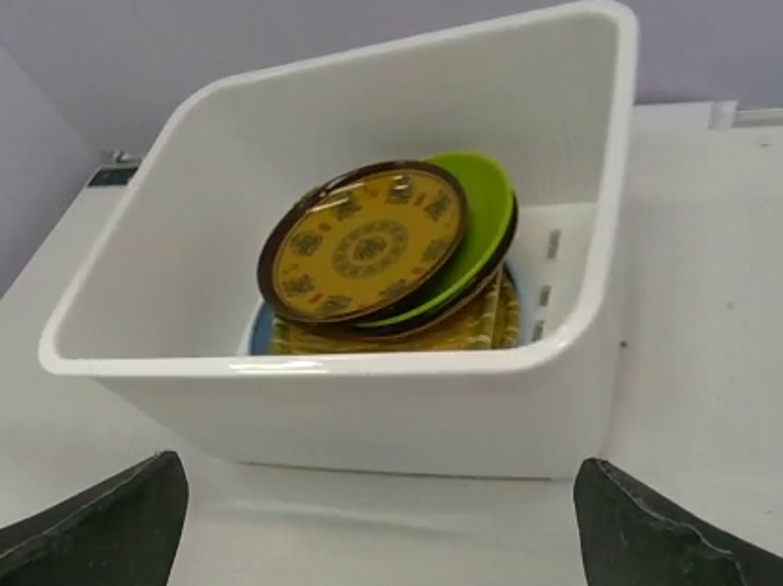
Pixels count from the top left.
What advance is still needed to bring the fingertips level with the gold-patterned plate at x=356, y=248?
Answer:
309mm
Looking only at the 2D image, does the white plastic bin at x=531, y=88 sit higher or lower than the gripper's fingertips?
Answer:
Higher
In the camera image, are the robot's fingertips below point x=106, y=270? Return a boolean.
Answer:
True
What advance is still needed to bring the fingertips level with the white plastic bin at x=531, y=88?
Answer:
384mm
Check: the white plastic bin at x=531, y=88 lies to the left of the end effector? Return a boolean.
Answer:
False
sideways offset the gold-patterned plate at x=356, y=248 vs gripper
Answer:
31mm to the left
